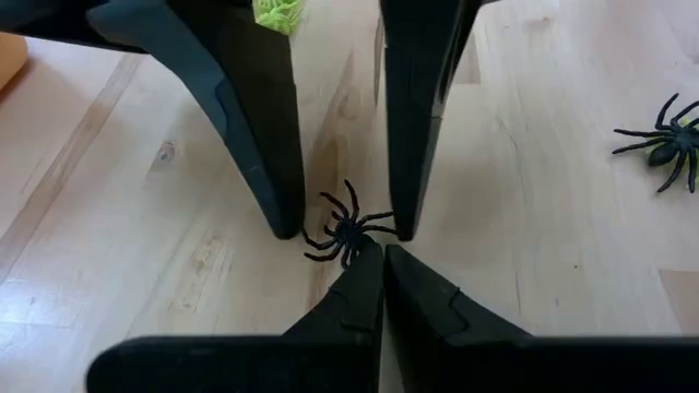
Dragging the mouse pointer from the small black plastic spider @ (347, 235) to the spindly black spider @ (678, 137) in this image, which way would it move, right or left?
right

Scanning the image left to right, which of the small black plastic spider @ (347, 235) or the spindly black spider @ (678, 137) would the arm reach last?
the spindly black spider

